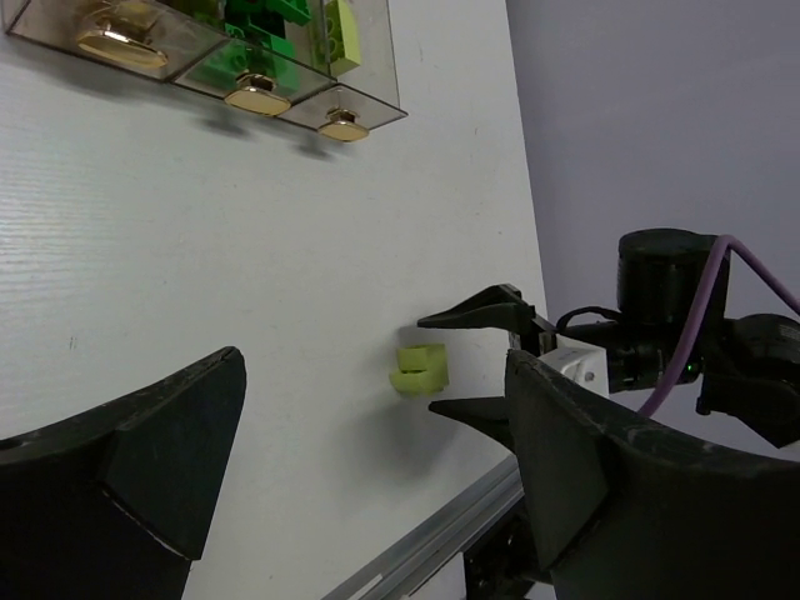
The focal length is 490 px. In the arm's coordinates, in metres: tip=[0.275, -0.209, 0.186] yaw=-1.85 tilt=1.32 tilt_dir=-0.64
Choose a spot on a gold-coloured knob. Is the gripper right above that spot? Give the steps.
Gold-coloured knob: at (259, 95)
Spot straight below the gripper: (106, 384)
Error right in the image ≈ 0.039 m
Error up in the image ≈ 0.171 m
Image right, in the arm's axes = (cos(yaw), sin(yaw)) = (cos(-1.85), sin(-1.85)) = (-0.276, -0.961)
Image up, in the arm's axes = (-sin(yaw), cos(yaw)) = (0.961, -0.276)
Move = error right × image right + error up × image up = 0.039 × (-0.276, -0.961) + 0.171 × (0.961, -0.276) = (0.154, -0.085) m
New position = tip + move = (0.275, -0.209) + (0.154, -0.085) = (0.429, -0.294) m
Length of the move = √(0.154² + (-0.085)²) = 0.176 m
Lined up (within 0.02 m)? 0.176 ≥ 0.02, so no
